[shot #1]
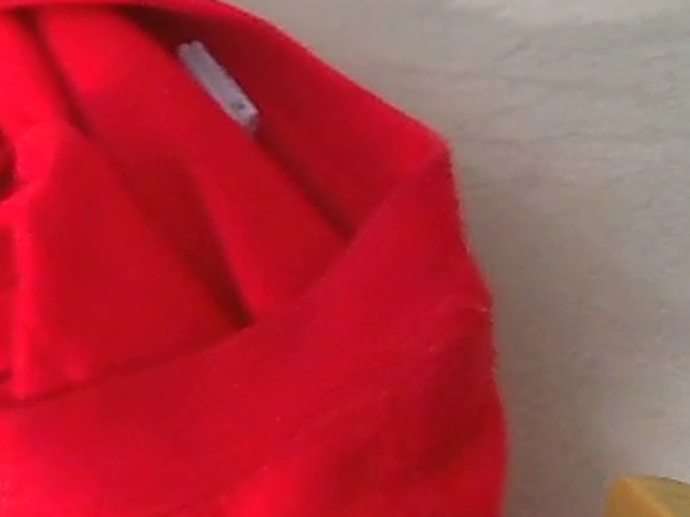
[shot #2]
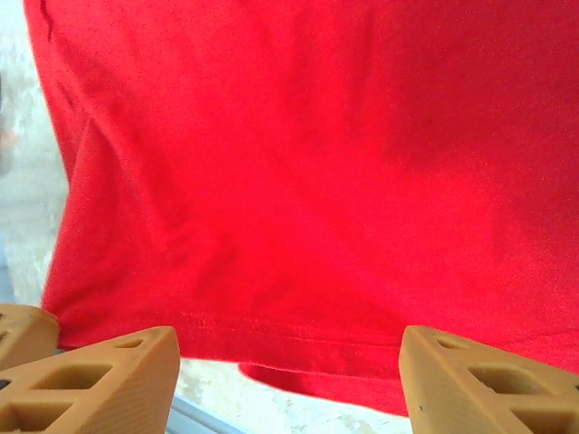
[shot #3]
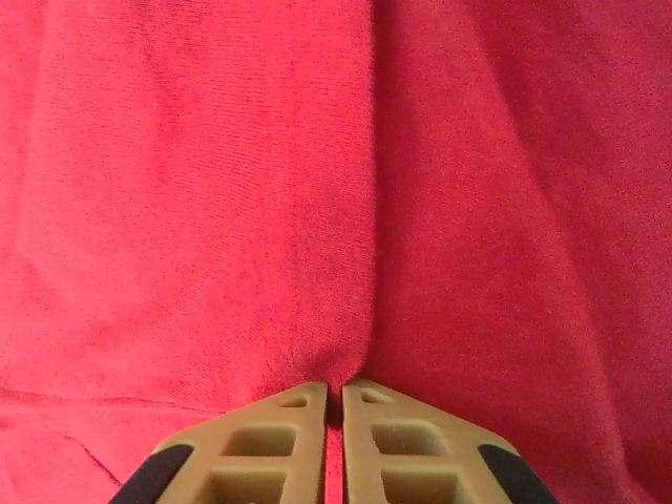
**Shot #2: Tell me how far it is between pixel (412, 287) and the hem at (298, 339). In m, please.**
0.073

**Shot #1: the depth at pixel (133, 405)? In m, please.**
0.137

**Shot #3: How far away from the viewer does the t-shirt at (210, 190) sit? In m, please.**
0.086

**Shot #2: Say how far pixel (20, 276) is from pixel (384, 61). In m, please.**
0.617

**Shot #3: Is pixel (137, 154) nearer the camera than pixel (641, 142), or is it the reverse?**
pixel (641, 142)

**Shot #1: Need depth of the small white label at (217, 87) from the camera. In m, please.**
0.169

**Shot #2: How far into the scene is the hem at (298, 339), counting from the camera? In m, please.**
0.198

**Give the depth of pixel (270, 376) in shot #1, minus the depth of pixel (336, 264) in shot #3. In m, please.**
0.056

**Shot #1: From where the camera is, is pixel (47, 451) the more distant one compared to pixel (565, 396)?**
no

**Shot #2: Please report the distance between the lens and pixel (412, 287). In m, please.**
0.159

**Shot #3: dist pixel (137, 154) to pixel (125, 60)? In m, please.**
0.018

